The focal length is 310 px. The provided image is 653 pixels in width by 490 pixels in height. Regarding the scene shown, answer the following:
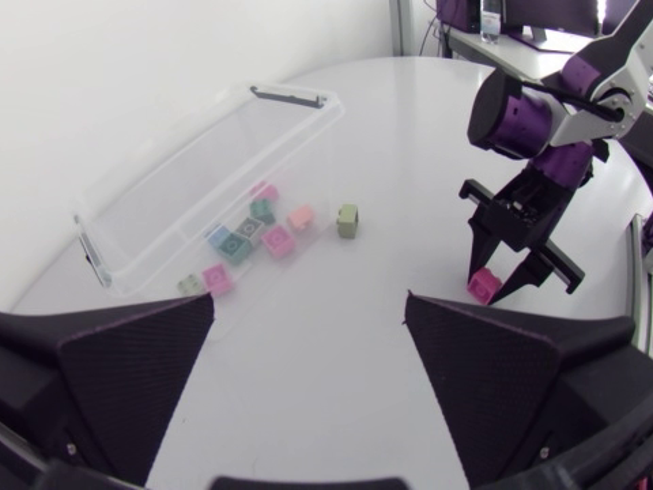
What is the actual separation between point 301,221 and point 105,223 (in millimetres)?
238

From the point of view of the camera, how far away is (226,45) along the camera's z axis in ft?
1.955

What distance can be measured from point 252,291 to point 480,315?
30.8 centimetres

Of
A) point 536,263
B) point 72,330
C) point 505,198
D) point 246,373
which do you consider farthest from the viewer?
point 246,373

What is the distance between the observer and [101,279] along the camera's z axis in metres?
0.185

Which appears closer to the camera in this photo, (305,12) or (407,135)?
(407,135)

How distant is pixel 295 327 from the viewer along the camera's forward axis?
1.100 ft

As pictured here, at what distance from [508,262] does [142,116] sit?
2.299 ft

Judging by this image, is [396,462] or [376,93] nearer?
[396,462]

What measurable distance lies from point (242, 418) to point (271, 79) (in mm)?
806

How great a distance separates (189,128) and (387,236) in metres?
0.291

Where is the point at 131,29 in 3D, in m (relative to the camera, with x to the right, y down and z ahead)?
(-0.377, -0.415, 0.399)

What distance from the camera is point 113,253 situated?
0.872ft

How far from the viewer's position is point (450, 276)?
0.347 metres

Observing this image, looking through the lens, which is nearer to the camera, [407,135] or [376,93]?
[407,135]

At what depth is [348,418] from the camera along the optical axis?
0.266 metres

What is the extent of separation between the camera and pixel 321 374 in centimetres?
29.8

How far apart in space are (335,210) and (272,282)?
0.456 ft

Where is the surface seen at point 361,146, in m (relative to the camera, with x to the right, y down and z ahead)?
(0.063, -0.175, 0.529)

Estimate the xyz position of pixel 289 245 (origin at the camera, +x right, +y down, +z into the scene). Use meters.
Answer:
(-0.044, 0.001, 0.363)

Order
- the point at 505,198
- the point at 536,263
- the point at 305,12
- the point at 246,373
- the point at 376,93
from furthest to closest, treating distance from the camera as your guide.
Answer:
the point at 305,12, the point at 376,93, the point at 246,373, the point at 536,263, the point at 505,198

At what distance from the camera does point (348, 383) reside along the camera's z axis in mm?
289

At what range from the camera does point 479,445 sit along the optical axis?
60 mm
